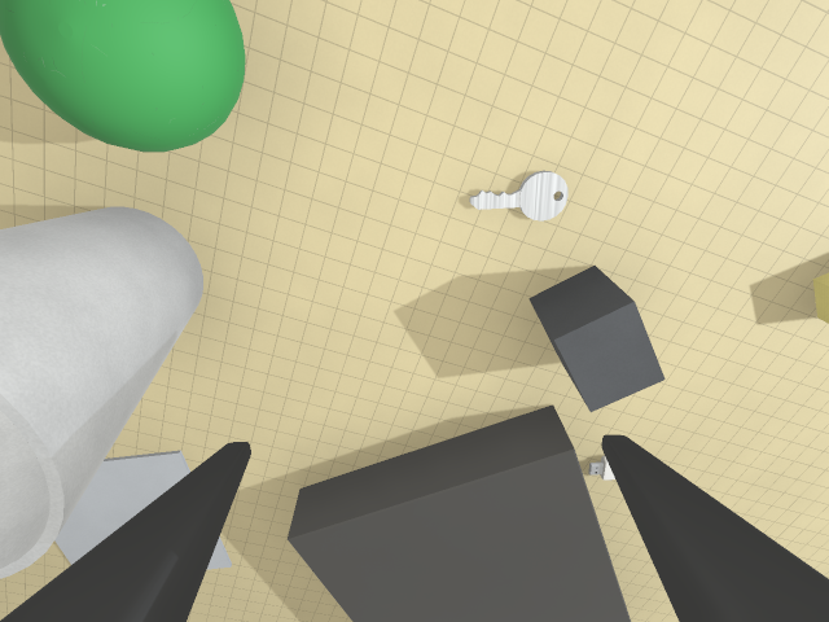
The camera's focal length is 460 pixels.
Is the robot's tool lined up with the ball near (130, 65), allowing 5 cm of error? Nope
Tell me the sideways distance I'd have to cover to line up with the box near (464, 531). Answer in centimetres. 2.2 right
How long is a straight line from the fingertips to the key near (529, 197)? Answer in centimetres. 11.9
Is moving up or moving down in the wrist cam view what aims the gripper at the cup near (79, 355)? up
